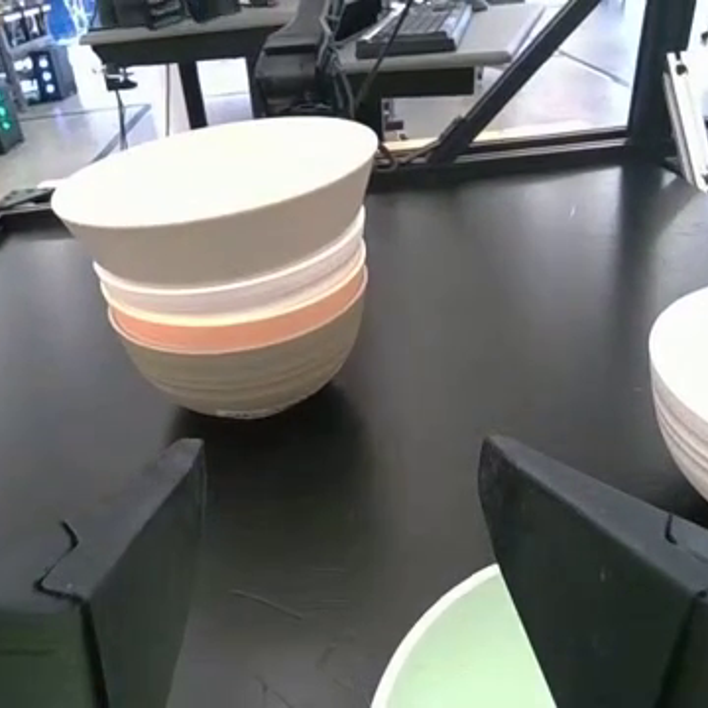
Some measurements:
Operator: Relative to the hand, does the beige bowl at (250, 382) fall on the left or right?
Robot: Left.
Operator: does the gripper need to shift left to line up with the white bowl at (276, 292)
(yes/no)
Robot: Yes.
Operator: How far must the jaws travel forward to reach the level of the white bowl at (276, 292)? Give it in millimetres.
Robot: ~201 millimeters.
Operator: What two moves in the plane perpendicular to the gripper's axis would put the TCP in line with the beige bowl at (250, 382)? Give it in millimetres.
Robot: Left: 30 millimeters, down: 66 millimeters.
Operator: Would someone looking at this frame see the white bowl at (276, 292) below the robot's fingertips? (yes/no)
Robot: No.
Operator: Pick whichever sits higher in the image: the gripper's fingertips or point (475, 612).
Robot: The gripper's fingertips.
